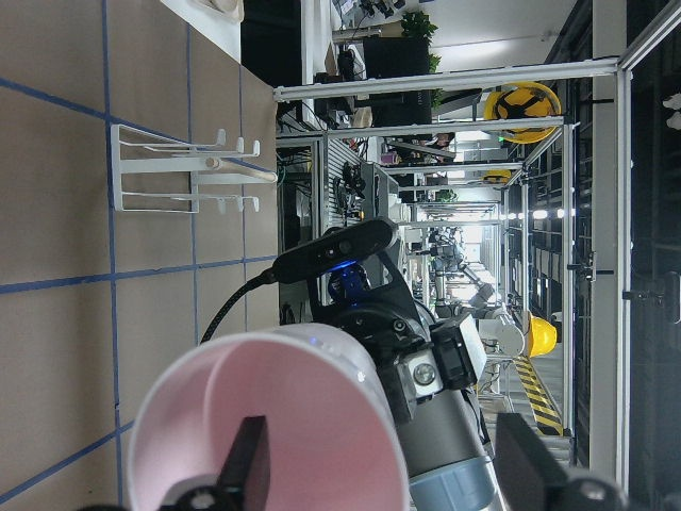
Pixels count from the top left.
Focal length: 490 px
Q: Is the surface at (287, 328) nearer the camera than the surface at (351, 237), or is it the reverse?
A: surface at (287, 328)
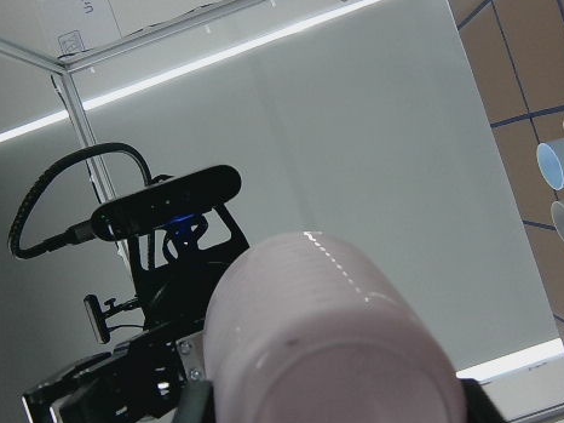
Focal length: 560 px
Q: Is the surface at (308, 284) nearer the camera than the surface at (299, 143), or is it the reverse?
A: surface at (308, 284)
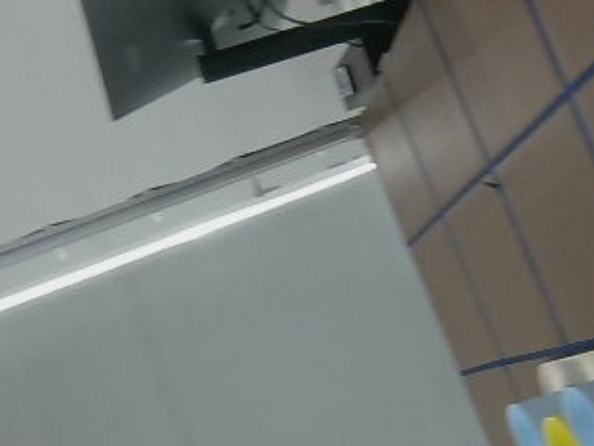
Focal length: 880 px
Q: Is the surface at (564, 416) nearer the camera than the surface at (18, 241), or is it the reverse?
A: surface at (564, 416)
